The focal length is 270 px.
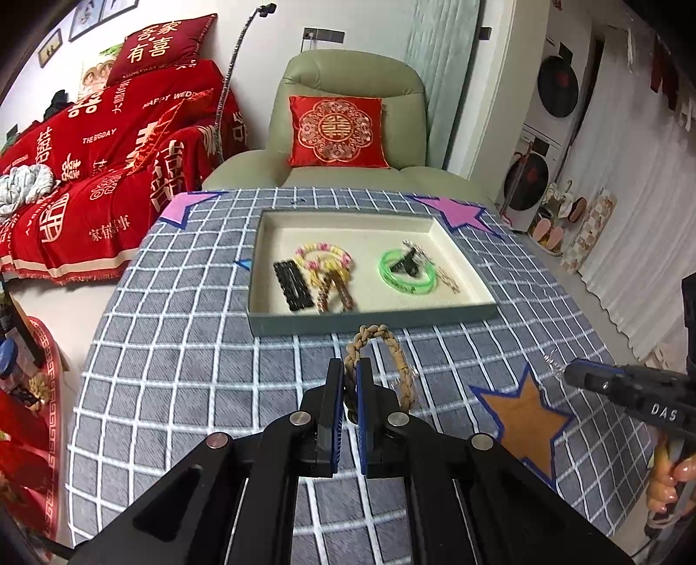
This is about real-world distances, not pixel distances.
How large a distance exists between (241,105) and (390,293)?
166.1 centimetres

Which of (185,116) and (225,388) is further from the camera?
(185,116)

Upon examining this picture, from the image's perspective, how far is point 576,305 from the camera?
0.39 metres

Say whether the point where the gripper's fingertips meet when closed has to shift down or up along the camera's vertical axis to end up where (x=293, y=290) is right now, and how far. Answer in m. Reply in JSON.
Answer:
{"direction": "up", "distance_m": 0.042}

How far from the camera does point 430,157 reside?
4.104ft

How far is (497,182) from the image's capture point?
1.24 m

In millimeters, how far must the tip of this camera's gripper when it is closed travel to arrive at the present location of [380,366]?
131

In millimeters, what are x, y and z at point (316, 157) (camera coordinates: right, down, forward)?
(-140, -558, 958)

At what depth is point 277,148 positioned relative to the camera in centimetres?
106.1

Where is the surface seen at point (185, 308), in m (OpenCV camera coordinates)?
(-0.188, 0.012, 0.263)

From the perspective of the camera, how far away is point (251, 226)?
39.7 centimetres

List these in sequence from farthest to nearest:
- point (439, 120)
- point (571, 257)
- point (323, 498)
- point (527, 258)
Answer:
point (571, 257)
point (439, 120)
point (527, 258)
point (323, 498)

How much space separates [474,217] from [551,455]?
53.4 centimetres

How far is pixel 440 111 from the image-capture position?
42.77 inches

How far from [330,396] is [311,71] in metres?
1.43

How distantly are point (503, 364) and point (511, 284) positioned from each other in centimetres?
17.7

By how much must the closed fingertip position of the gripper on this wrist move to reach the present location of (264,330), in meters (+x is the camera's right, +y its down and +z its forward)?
(-0.083, -0.002, 0.118)

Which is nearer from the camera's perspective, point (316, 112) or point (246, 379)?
point (246, 379)

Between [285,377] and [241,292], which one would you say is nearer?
[285,377]

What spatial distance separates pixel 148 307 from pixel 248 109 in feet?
5.28

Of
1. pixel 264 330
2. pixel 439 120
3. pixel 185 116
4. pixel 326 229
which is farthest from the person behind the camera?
pixel 439 120

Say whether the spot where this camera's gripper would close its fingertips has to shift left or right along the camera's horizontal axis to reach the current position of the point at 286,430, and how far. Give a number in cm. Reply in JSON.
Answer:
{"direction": "left", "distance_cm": 1.9}

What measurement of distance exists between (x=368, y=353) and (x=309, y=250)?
6.70 inches

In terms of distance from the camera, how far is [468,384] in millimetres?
249

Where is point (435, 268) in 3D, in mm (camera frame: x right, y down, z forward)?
(124, -42, 382)

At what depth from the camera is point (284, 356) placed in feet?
0.81

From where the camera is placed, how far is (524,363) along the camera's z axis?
0.28 meters
